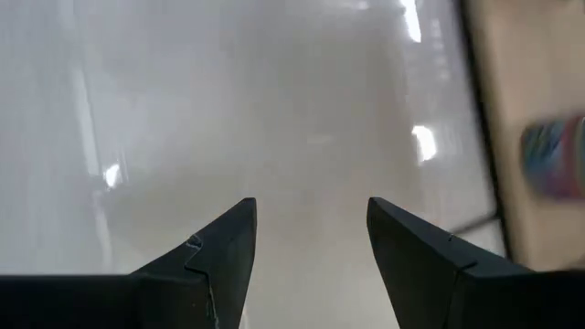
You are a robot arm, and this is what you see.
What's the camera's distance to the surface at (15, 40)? 24.4cm
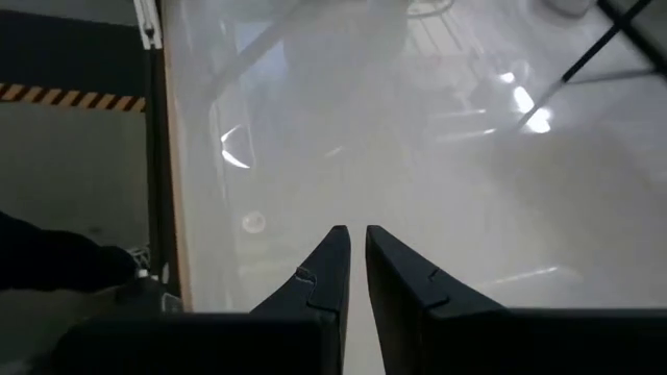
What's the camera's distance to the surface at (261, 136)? 35.6cm
